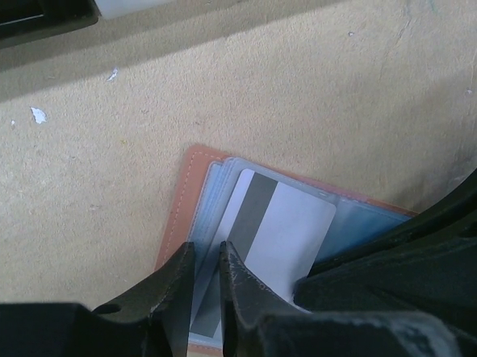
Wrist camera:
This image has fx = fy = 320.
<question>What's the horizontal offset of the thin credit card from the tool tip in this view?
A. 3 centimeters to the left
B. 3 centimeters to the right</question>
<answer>B.</answer>
